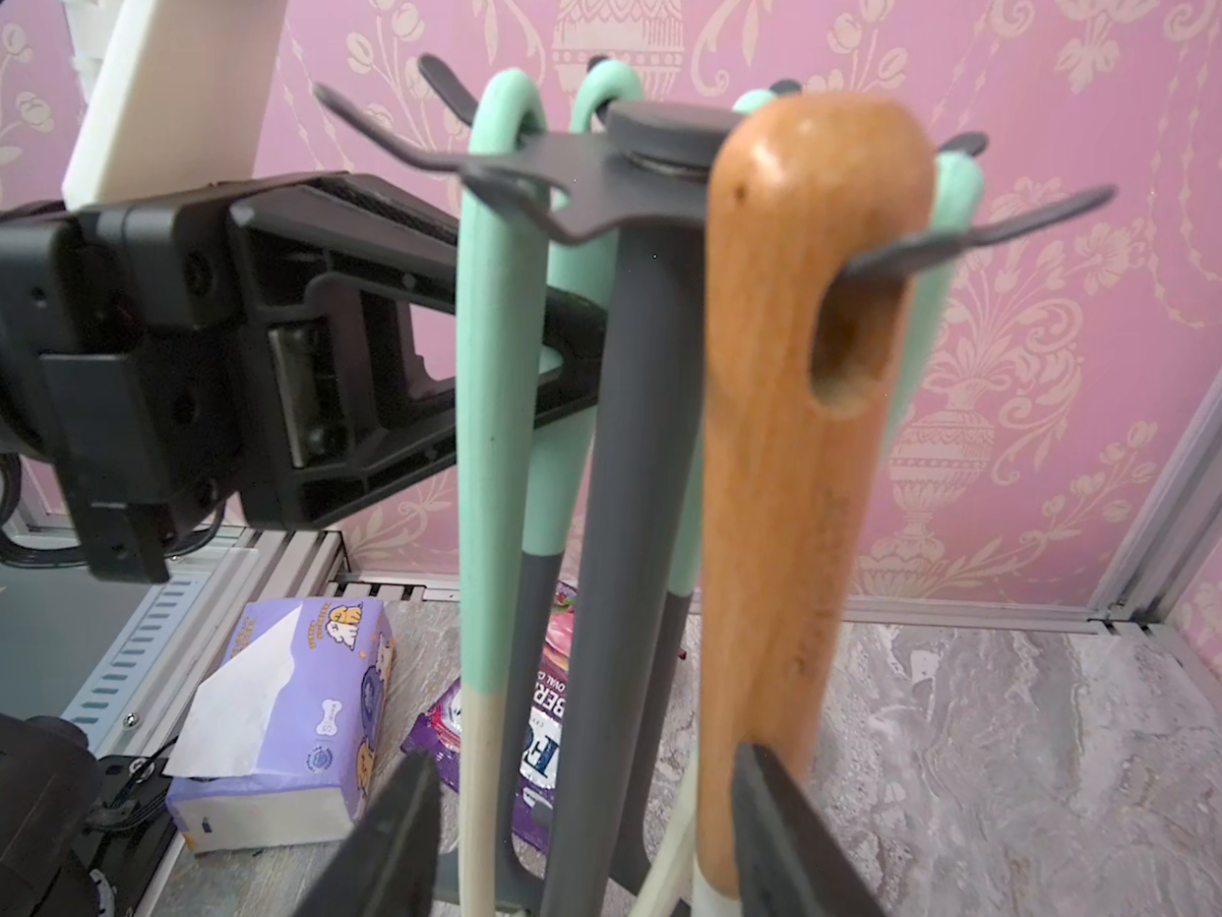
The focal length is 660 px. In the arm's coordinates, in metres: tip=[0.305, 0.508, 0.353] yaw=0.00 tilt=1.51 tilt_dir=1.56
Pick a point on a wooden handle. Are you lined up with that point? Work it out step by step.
Wooden handle: pixel (825, 167)
Spot straight below the gripper: below the image
Error right in the image ≈ 0.016 m
Error up in the image ≈ 0.001 m
Image right, in the arm's axes = (cos(yaw), sin(yaw)) = (cos(0.00), sin(0.00)) = (1.000, 0.000)
Image up, in the arm's axes = (-sin(yaw), cos(yaw)) = (0.000, 1.000)
Move = error right × image right + error up × image up = 0.016 × (1.000, 0.000) + 0.001 × (0.000, 1.000) = (0.016, 0.001) m
Target = tip + move = (0.305, 0.508) + (0.016, 0.001) = (0.321, 0.509) m
Length of the move = √(0.016² + 0.001²) = 0.016 m
Lined up (within 0.02 m)? 0.016 < 0.02, so yes
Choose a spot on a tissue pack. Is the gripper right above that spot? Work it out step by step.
Tissue pack: pixel (300, 799)
Spot straight below the gripper: below the image
Error right in the image ≈ -0.148 m
Error up in the image ≈ 0.166 m
Image right, in the arm's axes = (cos(yaw), sin(yaw)) = (cos(0.00), sin(0.00)) = (1.000, 0.000)
Image up, in the arm's axes = (-sin(yaw), cos(yaw)) = (0.000, 1.000)
Move = error right × image right + error up × image up = -0.148 × (1.000, 0.000) + 0.166 × (0.000, 1.000) = (-0.148, 0.166) m
Target = tip + move = (0.305, 0.508) + (-0.148, 0.166) = (0.157, 0.674) m
Length of the move = √((-0.148)² + 0.166²) = 0.222 m
Lined up (within 0.02 m)? 0.222 ≥ 0.02, so no
